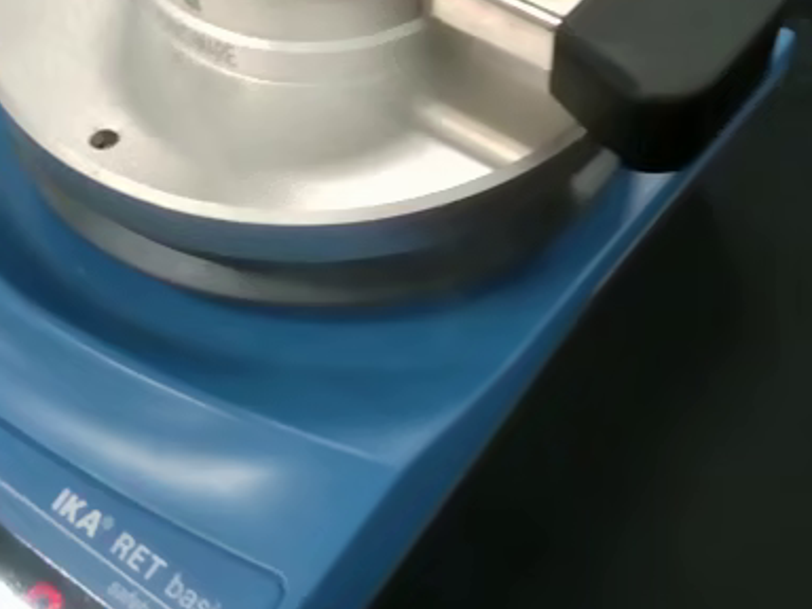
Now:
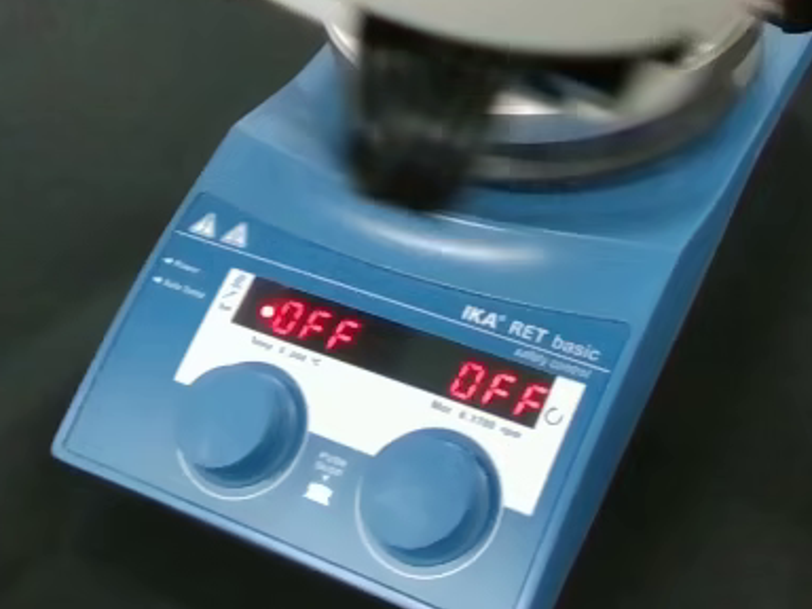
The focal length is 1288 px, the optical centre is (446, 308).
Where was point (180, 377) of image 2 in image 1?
out of view
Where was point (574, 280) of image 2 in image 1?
[229, 485]
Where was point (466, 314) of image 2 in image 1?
[59, 502]
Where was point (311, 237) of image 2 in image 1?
out of view
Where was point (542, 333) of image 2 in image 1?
[157, 564]
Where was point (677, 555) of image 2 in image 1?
out of view
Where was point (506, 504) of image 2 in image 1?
out of view
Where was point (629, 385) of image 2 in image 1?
out of view
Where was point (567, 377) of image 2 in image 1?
out of view
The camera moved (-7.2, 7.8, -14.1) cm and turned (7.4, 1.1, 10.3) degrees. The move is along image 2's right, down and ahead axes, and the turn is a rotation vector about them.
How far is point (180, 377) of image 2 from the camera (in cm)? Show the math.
Match in image 1: out of view, so can't triangulate
Depth by eye ≈ 39.0 cm
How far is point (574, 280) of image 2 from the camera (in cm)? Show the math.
Match in image 1: (229, 485)
Lens distortion: small
With the camera's turn undone = (229, 485) rotated by (-7.4, -1.1, -10.3) degrees = (249, 698)
Parallax in y = 698 − 280 = 418 px
Pixels from centre = 698 − 308 = 390 px
Depth = (focal length × move down − pixels from centre × move ahead) ÷ parallax = (1288 × 7.8 − 390 × (-14.1)) ÷ 418 = (10046.4 − (-5499)) ÷ 418 = 15545.4 ÷ 418 = 37.2 cm
